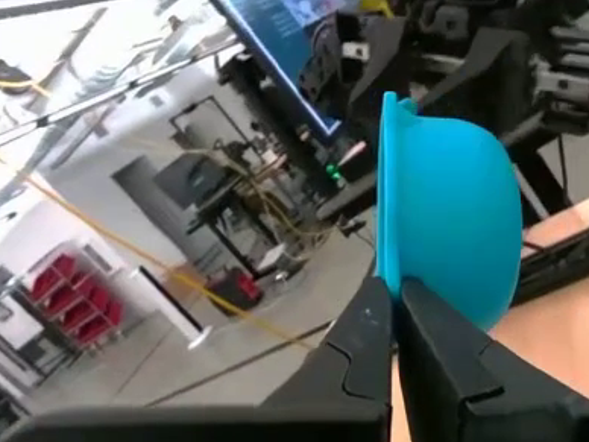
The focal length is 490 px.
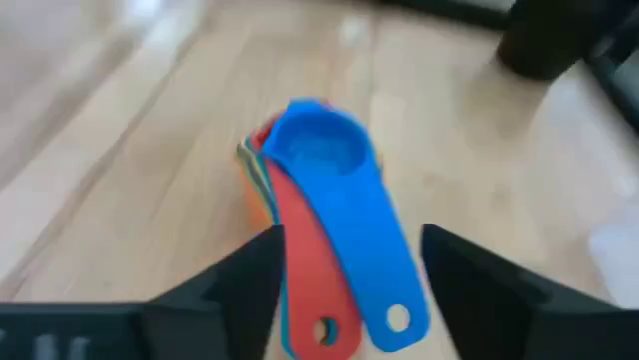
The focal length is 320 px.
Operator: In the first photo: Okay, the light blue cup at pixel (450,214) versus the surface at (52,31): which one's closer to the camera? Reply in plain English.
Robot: Of the light blue cup at pixel (450,214) and the surface at (52,31), the one in front from the camera's view is the light blue cup at pixel (450,214).
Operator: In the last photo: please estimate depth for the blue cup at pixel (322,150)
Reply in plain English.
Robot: In camera coordinates, the blue cup at pixel (322,150) has a depth of 0.17 meters.
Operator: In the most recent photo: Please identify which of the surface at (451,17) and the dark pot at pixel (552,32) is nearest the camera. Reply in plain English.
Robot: Between the dark pot at pixel (552,32) and the surface at (451,17), the nearer to the camera turns out to be the dark pot at pixel (552,32).
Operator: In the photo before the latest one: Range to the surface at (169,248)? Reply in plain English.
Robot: The camera is separated from the surface at (169,248) by 5.70 meters.
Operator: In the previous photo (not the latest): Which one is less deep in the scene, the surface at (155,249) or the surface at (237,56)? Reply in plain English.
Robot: Comparing how far the surface at (155,249) and the surface at (237,56) are from the camera, the nearer is the surface at (237,56).
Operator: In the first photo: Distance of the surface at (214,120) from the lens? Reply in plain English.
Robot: The distance between the lens and the surface at (214,120) is 5.68 meters.
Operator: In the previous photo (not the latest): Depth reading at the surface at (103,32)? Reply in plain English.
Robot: The camera is separated from the surface at (103,32) by 5.07 meters.
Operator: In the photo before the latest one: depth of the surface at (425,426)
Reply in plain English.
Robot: The surface at (425,426) sits 0.08 meters from the camera.
